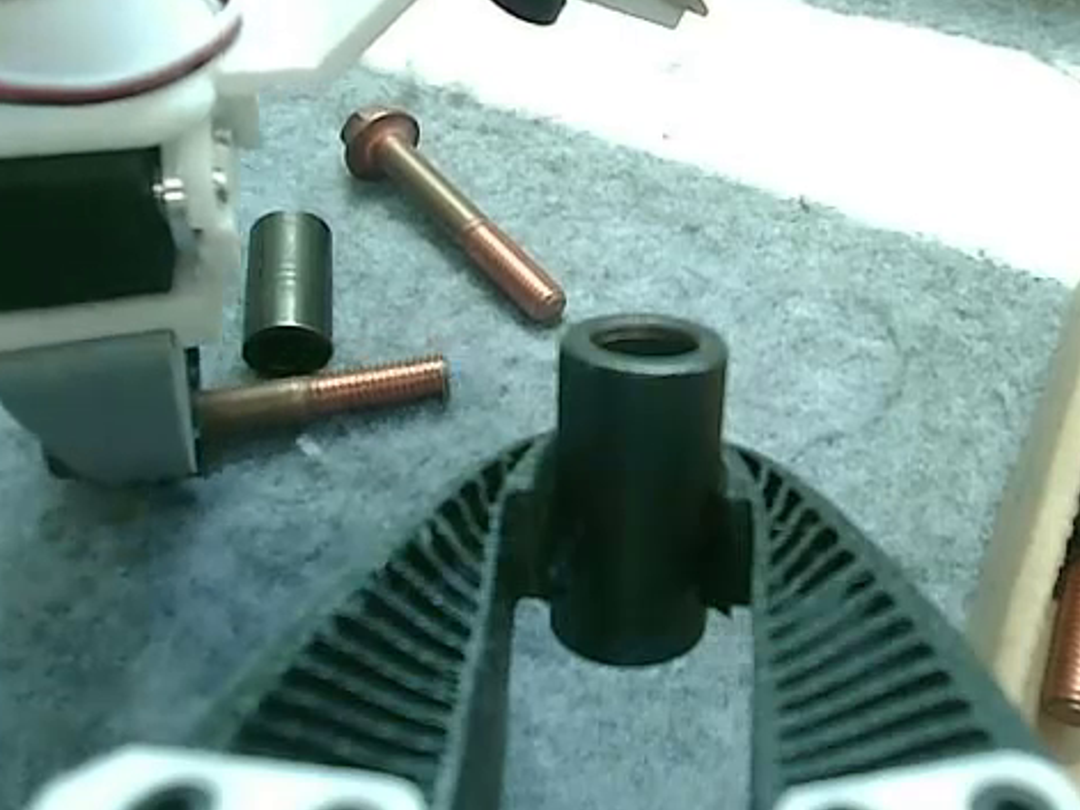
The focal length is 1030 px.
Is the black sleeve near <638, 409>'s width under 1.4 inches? yes
